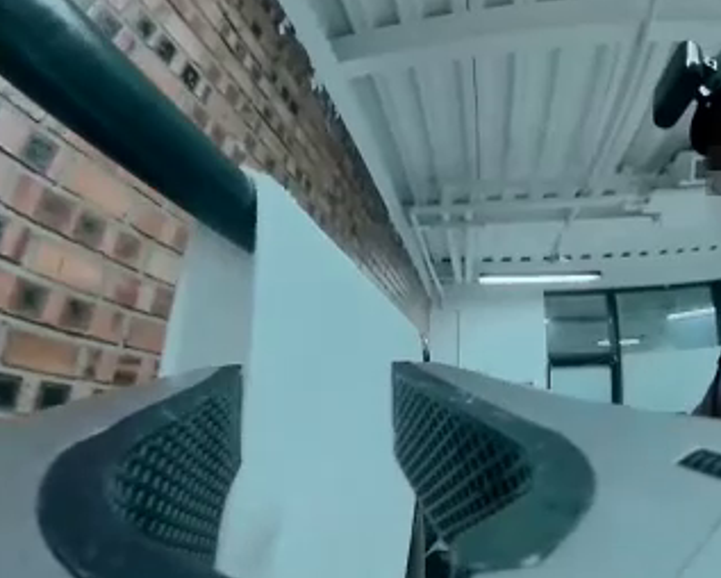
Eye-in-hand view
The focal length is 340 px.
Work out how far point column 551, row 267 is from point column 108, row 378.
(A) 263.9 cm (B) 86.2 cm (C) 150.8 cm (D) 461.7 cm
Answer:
D
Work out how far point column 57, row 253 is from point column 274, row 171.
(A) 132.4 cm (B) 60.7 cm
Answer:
B
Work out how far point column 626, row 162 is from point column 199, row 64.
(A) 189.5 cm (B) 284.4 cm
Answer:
B
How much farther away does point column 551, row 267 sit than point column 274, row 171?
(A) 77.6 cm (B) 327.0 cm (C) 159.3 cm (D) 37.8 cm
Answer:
B
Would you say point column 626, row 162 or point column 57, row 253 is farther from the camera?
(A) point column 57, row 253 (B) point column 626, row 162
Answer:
B
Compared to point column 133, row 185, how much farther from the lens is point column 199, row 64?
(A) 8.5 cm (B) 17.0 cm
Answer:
A
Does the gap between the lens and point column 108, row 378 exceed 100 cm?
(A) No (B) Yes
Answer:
A
